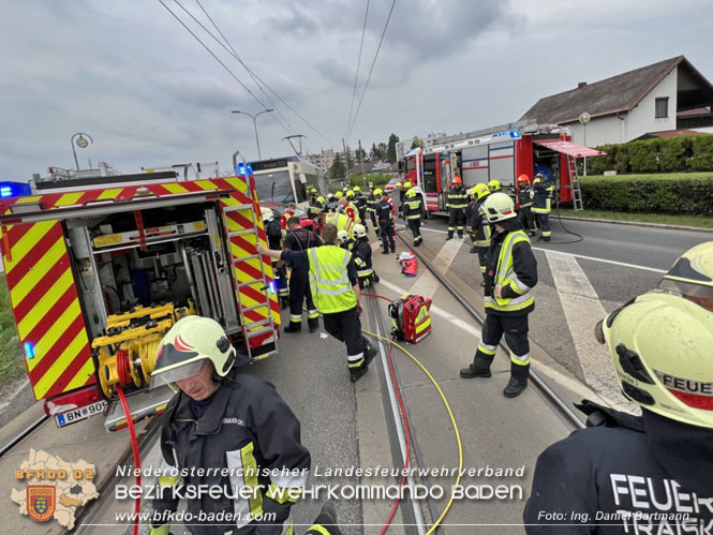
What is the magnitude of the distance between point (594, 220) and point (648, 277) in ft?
22.1

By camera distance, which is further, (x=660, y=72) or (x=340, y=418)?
(x=660, y=72)

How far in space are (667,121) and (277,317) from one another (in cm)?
2924

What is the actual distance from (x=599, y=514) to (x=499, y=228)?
3.15m

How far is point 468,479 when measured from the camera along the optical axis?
2934 millimetres

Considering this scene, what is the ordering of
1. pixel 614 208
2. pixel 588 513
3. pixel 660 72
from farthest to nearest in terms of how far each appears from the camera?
pixel 660 72
pixel 614 208
pixel 588 513

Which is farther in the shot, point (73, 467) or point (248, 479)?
point (73, 467)

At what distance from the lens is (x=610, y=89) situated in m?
25.6

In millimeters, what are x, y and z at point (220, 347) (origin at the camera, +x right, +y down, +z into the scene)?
(-631, 373, 1769)

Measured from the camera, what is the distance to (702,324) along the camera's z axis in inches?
39.4

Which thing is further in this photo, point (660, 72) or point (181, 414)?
point (660, 72)

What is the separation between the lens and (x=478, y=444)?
328 centimetres

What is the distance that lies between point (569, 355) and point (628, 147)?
18975 millimetres

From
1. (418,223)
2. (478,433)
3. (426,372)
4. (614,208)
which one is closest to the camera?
(478,433)

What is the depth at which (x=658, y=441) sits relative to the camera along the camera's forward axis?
105cm

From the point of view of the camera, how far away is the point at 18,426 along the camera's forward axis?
456 cm

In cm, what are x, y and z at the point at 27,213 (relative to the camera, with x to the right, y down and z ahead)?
(-250, -41, 290)

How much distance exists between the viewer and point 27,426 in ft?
14.8

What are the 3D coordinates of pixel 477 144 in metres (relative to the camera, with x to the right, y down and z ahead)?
(4.36, -4.43, 13.72)

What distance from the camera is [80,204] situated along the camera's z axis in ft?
11.1

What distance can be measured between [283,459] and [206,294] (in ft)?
11.8

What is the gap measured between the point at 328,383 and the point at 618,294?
5.08 meters

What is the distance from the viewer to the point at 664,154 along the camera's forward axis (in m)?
17.1
